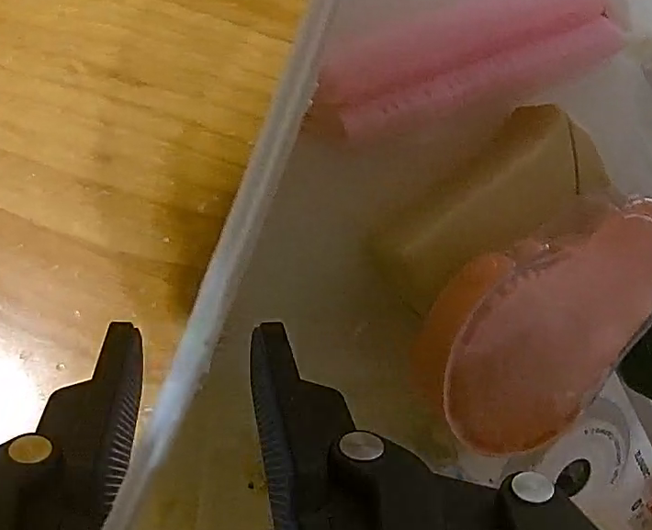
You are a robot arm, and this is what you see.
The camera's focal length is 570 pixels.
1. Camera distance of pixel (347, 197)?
25.9cm.
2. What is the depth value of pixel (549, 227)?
23.1cm.
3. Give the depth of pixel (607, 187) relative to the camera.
24.0cm.
